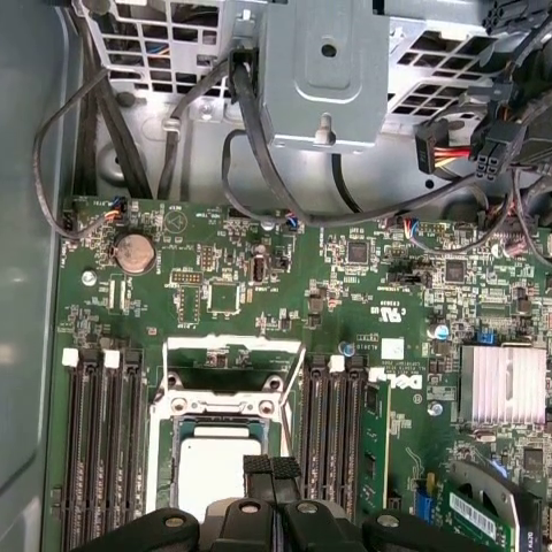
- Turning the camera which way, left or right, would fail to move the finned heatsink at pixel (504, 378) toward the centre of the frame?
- Left
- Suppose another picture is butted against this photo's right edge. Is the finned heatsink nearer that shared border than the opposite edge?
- Yes
